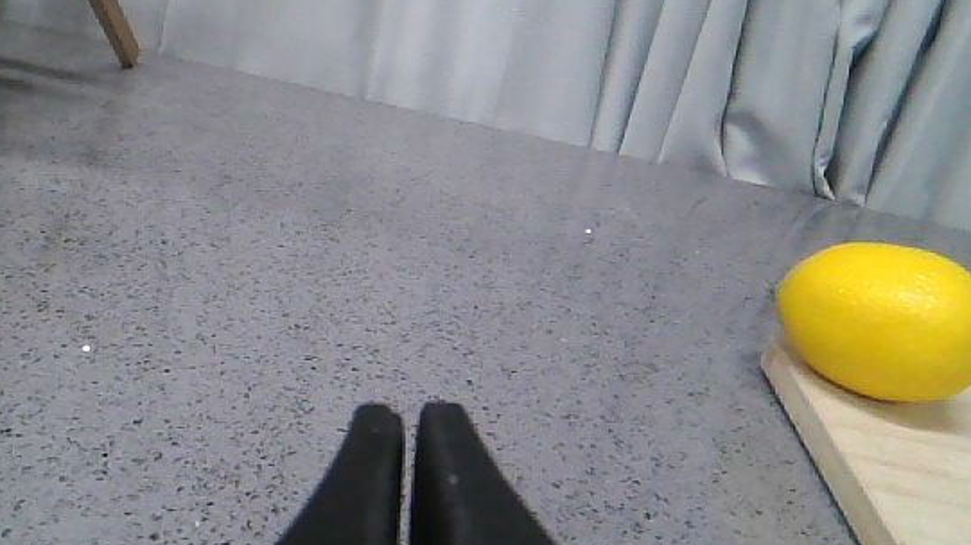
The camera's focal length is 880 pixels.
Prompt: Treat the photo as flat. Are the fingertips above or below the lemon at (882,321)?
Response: below

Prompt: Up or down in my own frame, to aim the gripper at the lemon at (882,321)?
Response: down

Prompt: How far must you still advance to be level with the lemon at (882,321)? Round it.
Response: 22 cm

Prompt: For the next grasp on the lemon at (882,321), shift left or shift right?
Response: right

